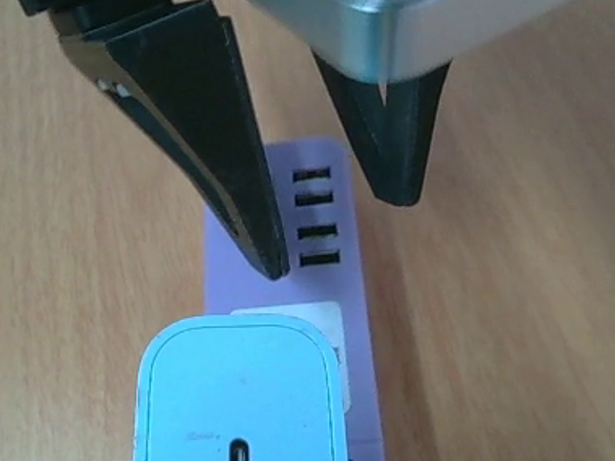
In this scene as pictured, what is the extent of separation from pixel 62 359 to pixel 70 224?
57mm

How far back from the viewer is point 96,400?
21.1 cm

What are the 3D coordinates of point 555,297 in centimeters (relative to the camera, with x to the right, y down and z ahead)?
(8.1, 2.2, 21.8)

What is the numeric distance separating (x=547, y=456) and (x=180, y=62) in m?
0.16

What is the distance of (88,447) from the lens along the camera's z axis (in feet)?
0.67

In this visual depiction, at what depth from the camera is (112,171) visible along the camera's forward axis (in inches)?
10.22

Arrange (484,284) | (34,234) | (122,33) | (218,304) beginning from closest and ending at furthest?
1. (122,33)
2. (218,304)
3. (484,284)
4. (34,234)

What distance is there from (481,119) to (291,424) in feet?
0.66

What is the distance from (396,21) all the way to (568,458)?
0.526ft

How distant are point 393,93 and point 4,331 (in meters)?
0.17

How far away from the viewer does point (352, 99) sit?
179mm

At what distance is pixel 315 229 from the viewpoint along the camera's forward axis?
0.676 ft

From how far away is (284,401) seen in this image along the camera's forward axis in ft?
0.27

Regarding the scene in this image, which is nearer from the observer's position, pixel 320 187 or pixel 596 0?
pixel 320 187

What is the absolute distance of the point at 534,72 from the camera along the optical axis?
0.27 meters

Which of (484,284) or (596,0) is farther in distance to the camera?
(596,0)

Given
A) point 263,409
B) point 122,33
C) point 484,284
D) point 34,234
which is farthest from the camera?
point 34,234

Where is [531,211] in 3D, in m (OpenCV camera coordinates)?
(0.078, -0.006, 0.235)

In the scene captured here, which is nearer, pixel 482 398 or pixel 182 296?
pixel 482 398

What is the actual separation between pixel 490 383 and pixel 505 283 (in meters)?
0.04

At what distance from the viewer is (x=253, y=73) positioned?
0.915ft

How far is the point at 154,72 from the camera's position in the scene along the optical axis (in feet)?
0.38

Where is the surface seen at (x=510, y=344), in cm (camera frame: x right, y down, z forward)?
(6.5, 3.7, 21.1)
